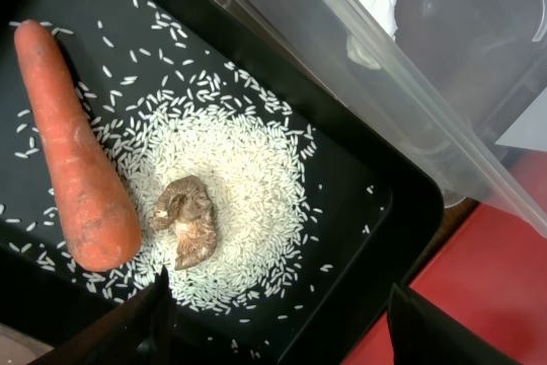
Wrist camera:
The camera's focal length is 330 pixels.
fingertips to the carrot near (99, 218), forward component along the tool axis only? around 6.5 cm
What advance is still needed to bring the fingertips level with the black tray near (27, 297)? around 5.8 cm
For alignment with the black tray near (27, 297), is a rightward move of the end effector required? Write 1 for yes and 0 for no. 0
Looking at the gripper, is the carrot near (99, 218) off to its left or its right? left
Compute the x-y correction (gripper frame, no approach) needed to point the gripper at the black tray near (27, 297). left by 13.4 cm / down by 5.9 cm
